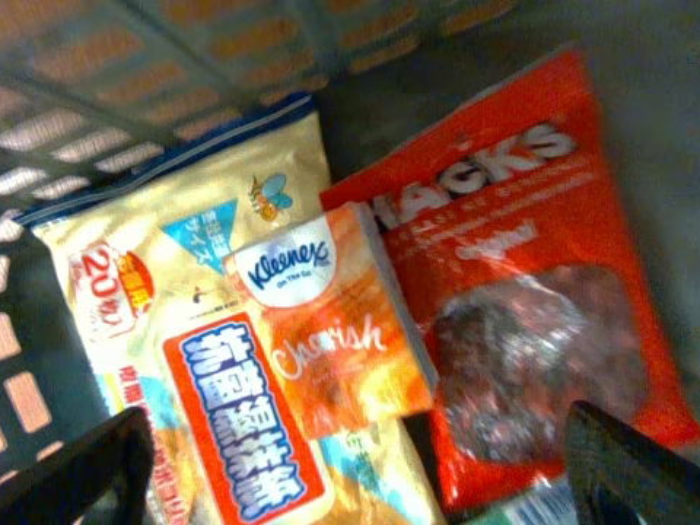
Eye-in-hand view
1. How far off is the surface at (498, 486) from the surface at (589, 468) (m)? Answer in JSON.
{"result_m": 0.116}
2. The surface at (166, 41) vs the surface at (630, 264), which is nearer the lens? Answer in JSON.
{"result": "surface at (166, 41)"}
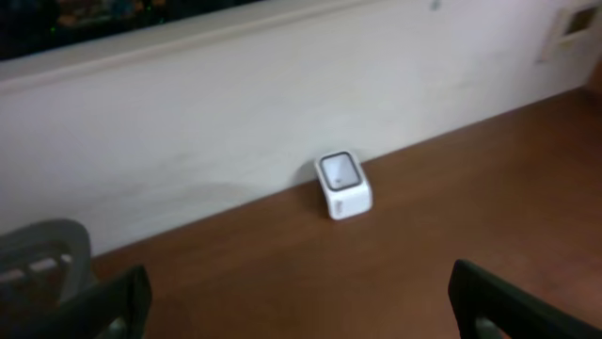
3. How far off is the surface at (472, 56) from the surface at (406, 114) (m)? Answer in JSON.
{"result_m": 0.191}
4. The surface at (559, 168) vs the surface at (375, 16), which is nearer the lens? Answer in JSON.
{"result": "surface at (375, 16)"}
